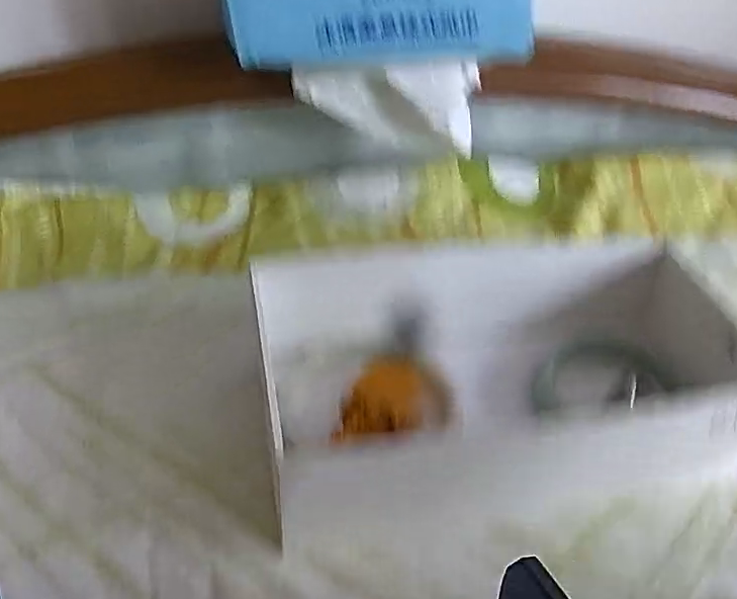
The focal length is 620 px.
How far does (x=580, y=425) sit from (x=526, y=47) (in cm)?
20.4

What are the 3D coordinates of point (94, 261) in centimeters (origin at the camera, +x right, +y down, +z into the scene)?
(-14.0, -2.2, 30.1)

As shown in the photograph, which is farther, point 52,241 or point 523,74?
point 523,74

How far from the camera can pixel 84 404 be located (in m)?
0.22

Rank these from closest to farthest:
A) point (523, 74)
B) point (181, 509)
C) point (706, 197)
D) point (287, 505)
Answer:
point (287, 505), point (181, 509), point (523, 74), point (706, 197)

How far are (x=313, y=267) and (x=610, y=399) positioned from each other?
12.9 centimetres

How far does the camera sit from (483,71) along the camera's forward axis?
33.5cm

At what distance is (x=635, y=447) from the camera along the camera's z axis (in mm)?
179

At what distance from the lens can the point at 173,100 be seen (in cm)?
31.5

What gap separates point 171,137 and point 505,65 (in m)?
0.20

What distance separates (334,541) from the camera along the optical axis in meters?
0.17

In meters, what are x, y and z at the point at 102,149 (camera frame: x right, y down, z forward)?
(-0.152, -0.093, 0.337)

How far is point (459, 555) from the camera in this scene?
17.6 centimetres

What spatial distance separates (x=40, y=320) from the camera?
0.851 ft

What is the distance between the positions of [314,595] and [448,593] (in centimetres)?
3.9

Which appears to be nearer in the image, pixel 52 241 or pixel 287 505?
pixel 287 505

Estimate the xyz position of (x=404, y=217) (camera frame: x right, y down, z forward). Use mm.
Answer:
(21, -46, 345)

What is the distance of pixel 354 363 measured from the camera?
0.24m

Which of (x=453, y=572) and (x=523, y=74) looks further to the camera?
(x=523, y=74)

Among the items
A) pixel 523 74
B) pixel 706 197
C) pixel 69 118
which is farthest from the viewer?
pixel 706 197

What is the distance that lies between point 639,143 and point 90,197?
1.212ft

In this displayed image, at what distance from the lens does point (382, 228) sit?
0.34 metres

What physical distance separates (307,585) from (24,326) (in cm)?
18.2
